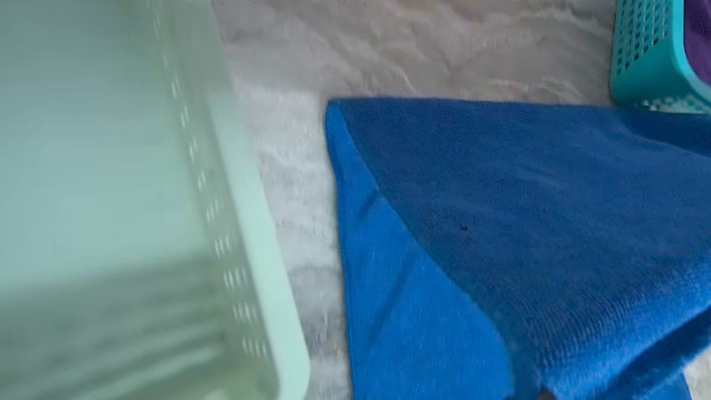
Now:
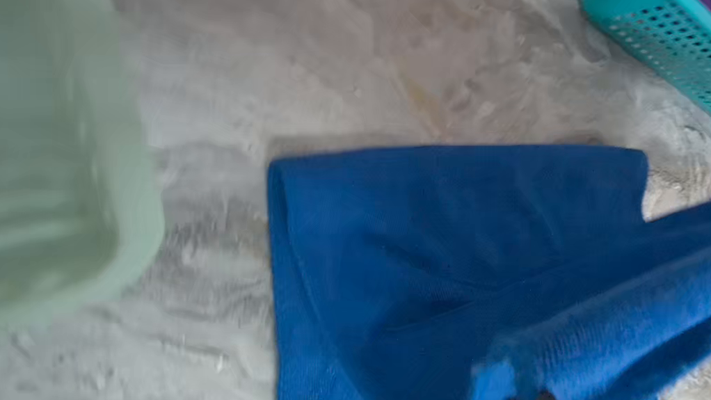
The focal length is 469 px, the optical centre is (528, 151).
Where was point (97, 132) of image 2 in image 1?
[262, 301]
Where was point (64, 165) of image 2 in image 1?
[208, 301]
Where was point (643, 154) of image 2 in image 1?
hidden
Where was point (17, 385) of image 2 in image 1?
out of view
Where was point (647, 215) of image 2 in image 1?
hidden
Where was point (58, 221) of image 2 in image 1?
[205, 349]
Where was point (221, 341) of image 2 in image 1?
out of view
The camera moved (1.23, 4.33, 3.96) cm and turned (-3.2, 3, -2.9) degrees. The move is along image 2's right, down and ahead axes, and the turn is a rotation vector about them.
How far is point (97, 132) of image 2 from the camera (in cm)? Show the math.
Same point in image 1: (262, 301)
Lens distortion: small, but non-square pixels can throw off triangulation
Depth by eye ≈ 13.5 cm
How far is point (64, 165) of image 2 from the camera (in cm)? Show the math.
Same point in image 1: (208, 301)
Lens distortion: small, but non-square pixels can throw off triangulation
Depth by eye ≈ 18.7 cm
